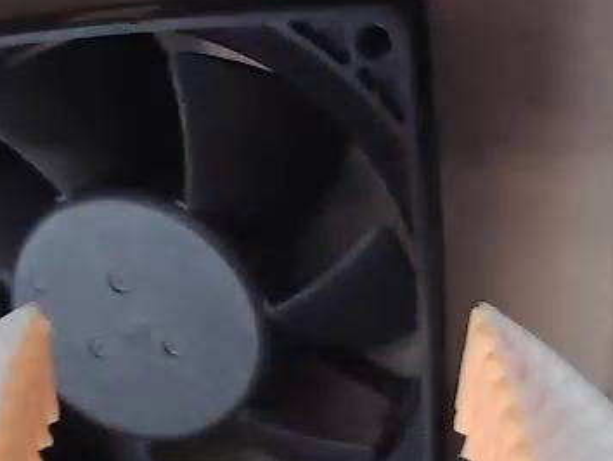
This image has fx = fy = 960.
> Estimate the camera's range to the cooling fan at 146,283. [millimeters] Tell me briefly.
Depth: 141 mm.
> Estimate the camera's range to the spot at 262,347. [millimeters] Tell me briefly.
Depth: 141 mm.
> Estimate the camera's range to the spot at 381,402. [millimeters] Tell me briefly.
Depth: 148 mm.
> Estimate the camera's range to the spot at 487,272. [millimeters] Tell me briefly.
Depth: 162 mm.
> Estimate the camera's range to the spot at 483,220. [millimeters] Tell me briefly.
Depth: 159 mm.
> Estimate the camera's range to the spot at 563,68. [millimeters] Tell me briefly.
Depth: 147 mm.
